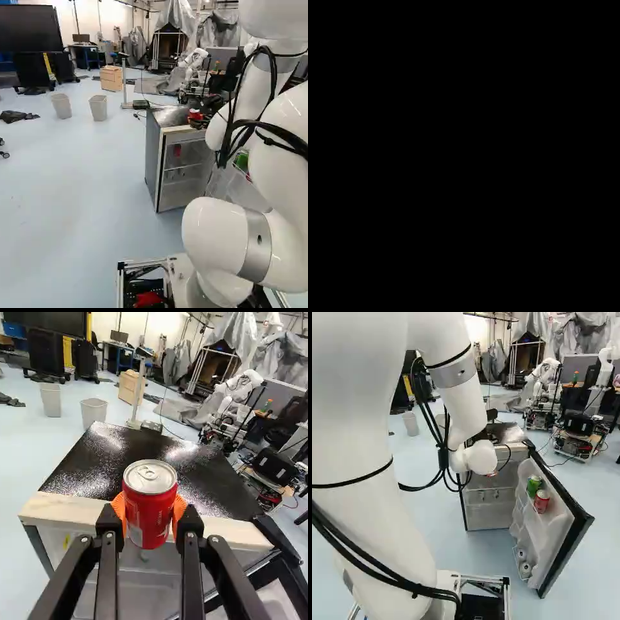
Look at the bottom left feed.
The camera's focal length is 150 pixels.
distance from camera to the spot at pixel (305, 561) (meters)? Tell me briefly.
Roughly 1.25m.
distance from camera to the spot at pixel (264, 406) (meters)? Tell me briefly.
Roughly 2.74m.
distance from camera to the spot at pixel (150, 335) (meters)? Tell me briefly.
Roughly 6.60m.
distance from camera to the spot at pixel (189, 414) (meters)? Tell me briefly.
Roughly 3.58m.
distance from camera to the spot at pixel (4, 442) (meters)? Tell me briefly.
Roughly 1.49m.
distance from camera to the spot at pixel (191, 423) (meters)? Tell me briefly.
Roughly 3.14m.
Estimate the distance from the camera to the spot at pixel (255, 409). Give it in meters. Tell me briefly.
The camera is 2.81m from the spot at pixel (255, 409).
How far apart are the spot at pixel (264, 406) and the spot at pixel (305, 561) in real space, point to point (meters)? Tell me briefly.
2.45m
